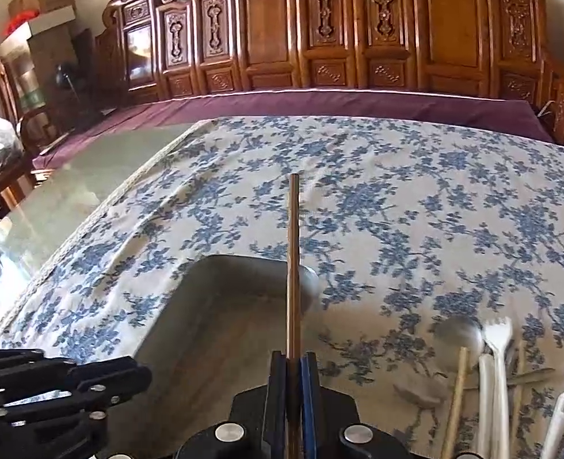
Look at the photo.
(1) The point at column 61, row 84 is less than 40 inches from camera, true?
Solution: no
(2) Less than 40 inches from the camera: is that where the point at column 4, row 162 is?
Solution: no
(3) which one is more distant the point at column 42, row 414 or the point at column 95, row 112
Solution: The farther one is the point at column 95, row 112.
